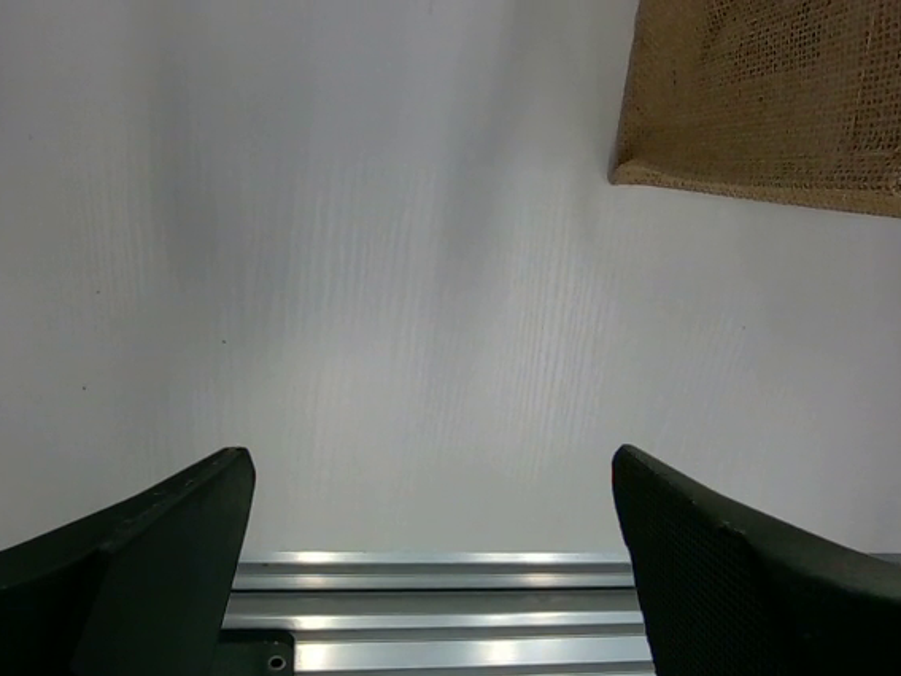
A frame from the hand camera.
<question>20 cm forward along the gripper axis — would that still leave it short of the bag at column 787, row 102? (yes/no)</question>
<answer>no</answer>
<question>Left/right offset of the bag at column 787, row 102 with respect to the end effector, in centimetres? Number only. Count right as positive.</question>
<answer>+11</answer>
